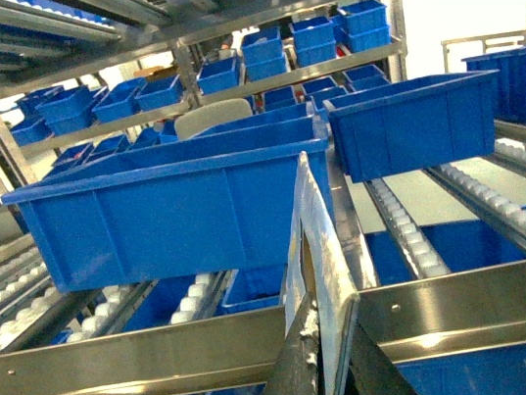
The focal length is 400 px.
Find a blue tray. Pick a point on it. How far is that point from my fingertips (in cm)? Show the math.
Where the fingertips would meet: pixel (316, 305), depth ≈ 10.0 cm
Blue tray: pixel (402, 115), depth ≈ 83.7 cm
Ahead = object depth − fingertip depth = 83.7 − 10.0 = 73.7 cm
Right of the fingertips ≈ 24.5 cm
Down from the fingertips ≈ -23.9 cm
Total distance = √(ahead² + right² + down²) = √(73.7² + 24.5² + (-23.9)²) = 81.3 cm
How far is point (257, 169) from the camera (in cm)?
52.6
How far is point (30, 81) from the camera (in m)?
1.153
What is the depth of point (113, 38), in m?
1.060
